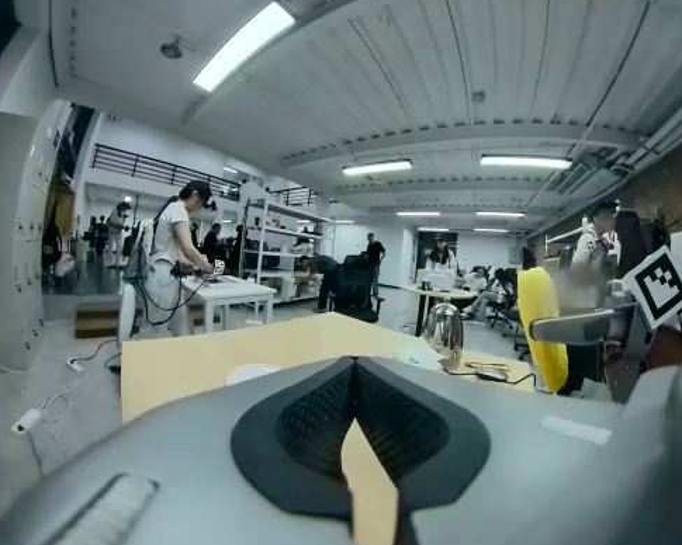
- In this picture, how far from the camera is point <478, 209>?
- approximately 431.4 cm
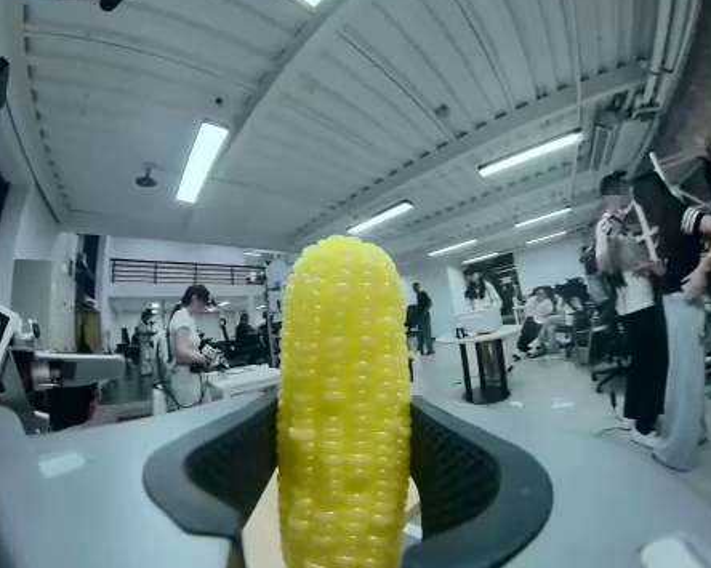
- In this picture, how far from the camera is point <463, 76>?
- approximately 147.1 cm
